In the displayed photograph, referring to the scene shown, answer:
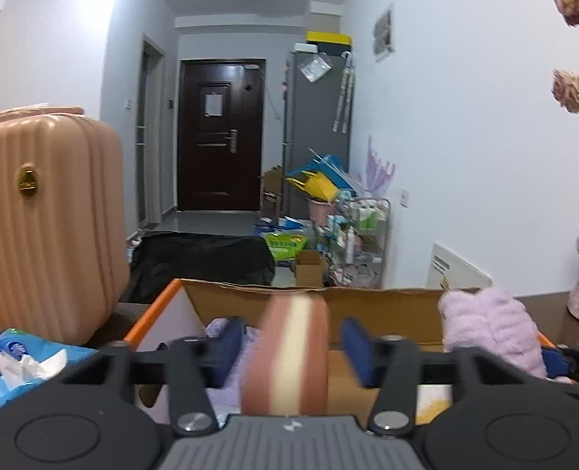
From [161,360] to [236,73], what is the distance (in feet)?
15.556

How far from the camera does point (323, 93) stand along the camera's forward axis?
2713 mm

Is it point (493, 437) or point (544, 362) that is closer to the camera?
point (493, 437)

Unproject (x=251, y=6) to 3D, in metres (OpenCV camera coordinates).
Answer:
(-0.482, -2.822, 3.435)

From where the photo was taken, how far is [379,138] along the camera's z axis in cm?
208.5

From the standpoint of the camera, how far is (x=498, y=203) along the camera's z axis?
3.109 feet

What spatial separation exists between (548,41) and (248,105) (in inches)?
162.94

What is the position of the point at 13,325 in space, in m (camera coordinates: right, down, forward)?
(-0.293, 0.094, 0.257)

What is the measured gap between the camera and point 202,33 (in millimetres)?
3956

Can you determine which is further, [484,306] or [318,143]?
[318,143]

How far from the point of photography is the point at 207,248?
1.103 metres

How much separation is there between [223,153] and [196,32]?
181.7 cm

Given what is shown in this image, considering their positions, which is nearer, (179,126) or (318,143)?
(318,143)

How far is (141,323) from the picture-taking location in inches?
9.30

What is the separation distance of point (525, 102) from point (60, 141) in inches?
42.99

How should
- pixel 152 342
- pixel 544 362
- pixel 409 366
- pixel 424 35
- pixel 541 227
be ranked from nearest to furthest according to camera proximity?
1. pixel 409 366
2. pixel 544 362
3. pixel 152 342
4. pixel 541 227
5. pixel 424 35

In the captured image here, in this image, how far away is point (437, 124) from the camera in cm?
133.1

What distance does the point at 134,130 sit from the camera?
2.964 meters

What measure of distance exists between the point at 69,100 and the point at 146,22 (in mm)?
1341

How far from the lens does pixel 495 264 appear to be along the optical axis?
3.128ft

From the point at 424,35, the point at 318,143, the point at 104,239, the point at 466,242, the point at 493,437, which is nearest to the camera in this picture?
the point at 493,437

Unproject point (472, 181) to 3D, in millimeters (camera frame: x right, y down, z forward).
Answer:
(671, -201, 1098)

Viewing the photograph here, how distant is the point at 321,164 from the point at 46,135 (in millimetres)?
2324
